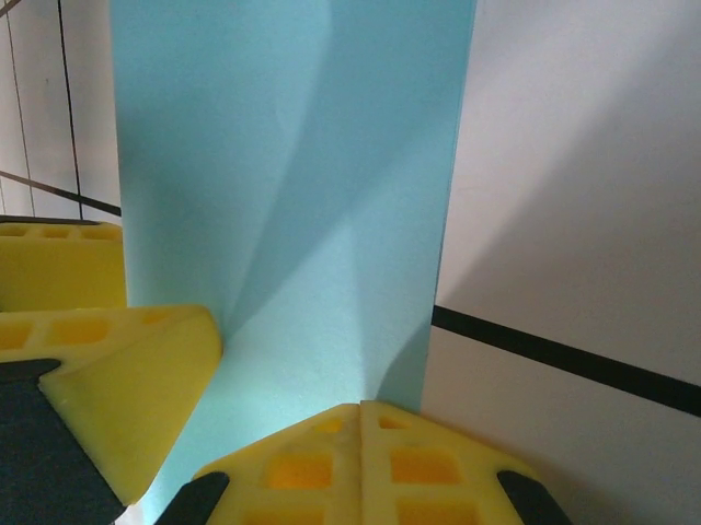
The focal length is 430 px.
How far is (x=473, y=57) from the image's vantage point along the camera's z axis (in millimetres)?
66

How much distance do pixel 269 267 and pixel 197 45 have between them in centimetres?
5.9

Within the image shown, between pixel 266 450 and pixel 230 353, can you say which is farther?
pixel 230 353

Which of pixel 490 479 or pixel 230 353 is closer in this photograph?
pixel 490 479

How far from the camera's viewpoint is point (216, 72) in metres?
0.105

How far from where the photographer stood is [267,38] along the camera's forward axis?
0.307 ft

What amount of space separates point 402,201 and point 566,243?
1.13 inches

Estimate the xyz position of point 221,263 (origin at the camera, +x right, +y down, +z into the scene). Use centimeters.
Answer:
(-3.5, -0.1, 11.7)

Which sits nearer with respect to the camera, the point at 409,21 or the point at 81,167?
the point at 409,21

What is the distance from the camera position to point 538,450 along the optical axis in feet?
0.226

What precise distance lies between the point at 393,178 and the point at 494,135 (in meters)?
0.020

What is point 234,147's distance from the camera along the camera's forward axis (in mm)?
106

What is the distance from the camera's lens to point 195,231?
0.405 feet

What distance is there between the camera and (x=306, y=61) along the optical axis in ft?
0.287

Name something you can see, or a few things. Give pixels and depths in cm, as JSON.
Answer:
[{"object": "paper", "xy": [296, 164], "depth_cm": 9.4}]

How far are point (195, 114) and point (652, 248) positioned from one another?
10.6cm

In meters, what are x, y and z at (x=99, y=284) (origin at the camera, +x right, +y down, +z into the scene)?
(-0.079, 0.006, 0.135)

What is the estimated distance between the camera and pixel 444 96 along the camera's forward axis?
0.231 ft
